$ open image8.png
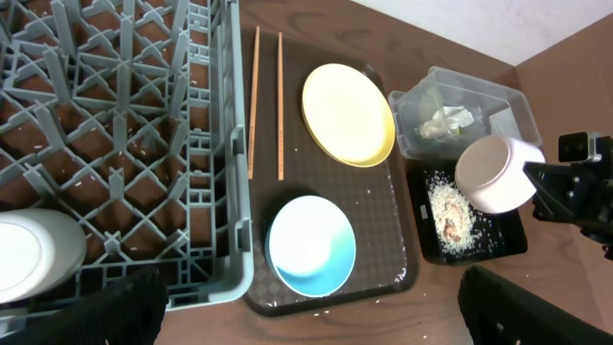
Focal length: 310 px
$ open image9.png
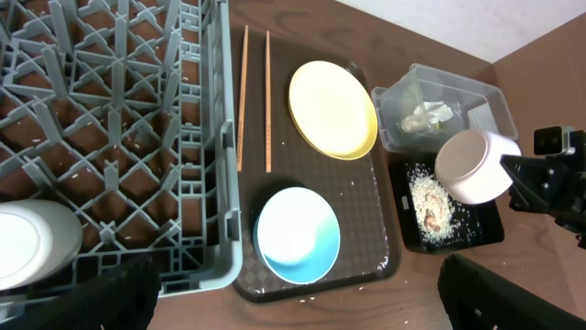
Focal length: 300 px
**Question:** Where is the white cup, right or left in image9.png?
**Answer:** Right

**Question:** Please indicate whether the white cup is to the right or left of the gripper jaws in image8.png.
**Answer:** Right

